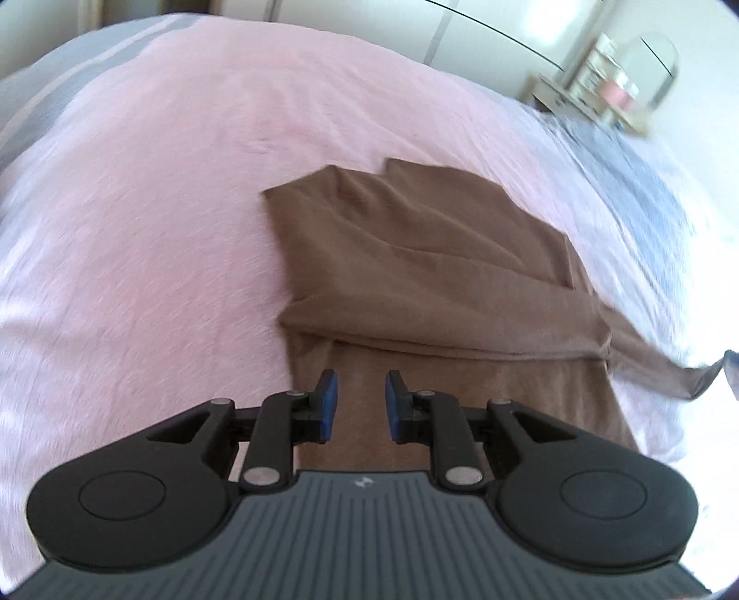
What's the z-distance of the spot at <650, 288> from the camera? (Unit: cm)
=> Somewhere near 50.9 cm.
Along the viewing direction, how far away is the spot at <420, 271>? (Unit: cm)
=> It's 30.3 cm away.
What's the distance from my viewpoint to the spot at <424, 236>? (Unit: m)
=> Close to 0.334 m.
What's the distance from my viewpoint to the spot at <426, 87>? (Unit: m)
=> It's about 0.643 m away.
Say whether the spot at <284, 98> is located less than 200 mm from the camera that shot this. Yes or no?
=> No.
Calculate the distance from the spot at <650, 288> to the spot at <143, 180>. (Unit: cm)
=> ~83.8 cm
